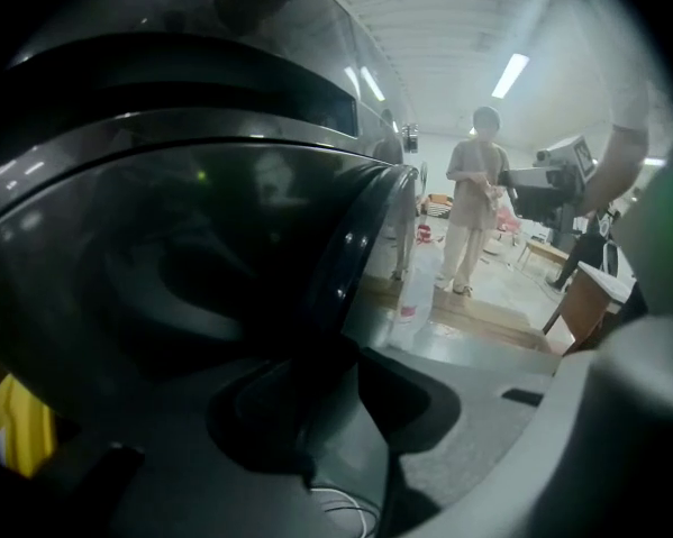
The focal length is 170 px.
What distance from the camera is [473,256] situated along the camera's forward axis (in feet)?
4.326

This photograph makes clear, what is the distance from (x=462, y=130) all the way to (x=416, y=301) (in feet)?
20.261

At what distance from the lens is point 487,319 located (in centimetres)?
106.3

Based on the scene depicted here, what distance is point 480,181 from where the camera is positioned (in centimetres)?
97.2

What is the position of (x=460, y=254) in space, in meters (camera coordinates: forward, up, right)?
(1.382, 0.134, 1.151)

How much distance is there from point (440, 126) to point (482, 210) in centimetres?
521.5

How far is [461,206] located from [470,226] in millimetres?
187

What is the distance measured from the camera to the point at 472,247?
129.5cm

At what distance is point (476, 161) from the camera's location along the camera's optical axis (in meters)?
0.968

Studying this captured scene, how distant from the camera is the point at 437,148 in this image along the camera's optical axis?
4345 millimetres

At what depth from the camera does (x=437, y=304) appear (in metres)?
1.244

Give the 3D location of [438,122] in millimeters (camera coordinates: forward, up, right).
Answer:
(3676, 4361, 3090)

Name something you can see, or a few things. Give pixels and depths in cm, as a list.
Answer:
- person [475,207]: 110.7 cm

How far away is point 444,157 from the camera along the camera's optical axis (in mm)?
4352
